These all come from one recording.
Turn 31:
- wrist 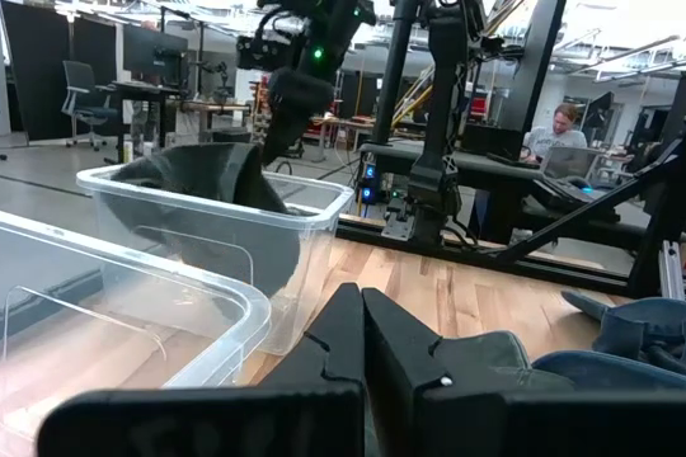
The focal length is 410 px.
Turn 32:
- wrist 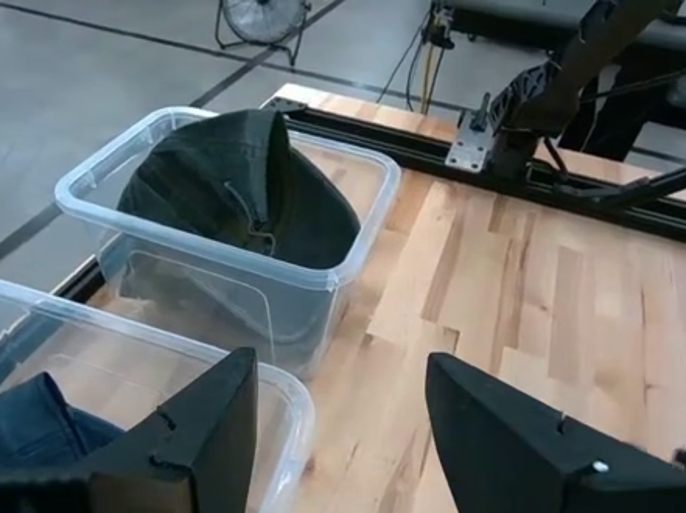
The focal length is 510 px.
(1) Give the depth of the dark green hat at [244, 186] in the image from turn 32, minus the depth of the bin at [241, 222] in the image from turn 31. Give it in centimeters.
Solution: 9.7 centimeters.
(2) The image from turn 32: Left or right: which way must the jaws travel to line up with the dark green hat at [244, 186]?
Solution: Left.
